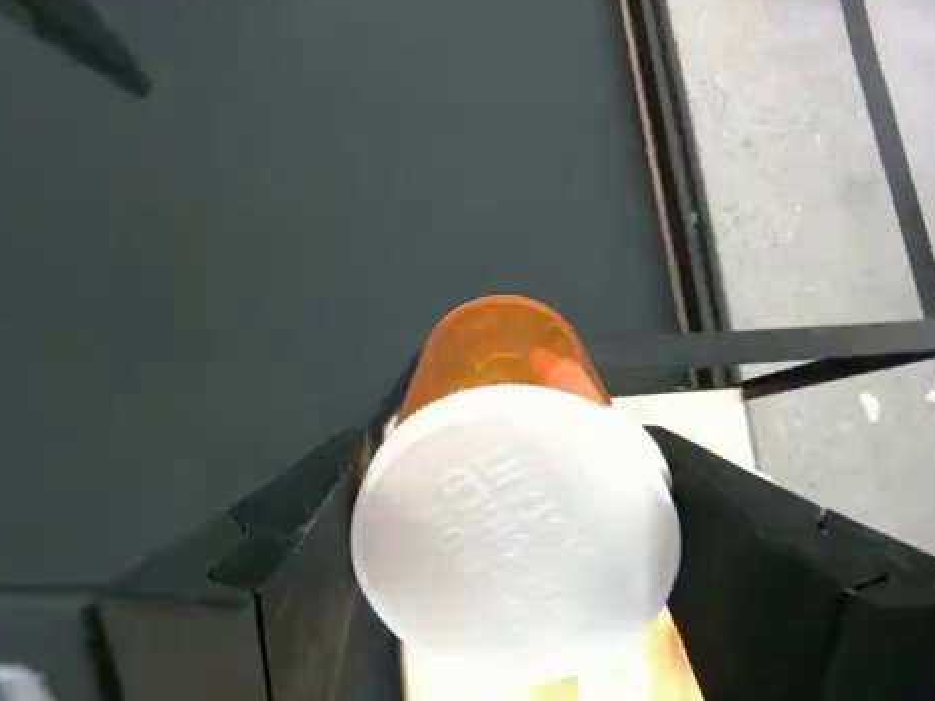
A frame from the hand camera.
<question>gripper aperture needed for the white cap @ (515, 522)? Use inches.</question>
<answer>1.7 inches</answer>
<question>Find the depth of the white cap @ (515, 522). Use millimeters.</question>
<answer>84 millimeters</answer>
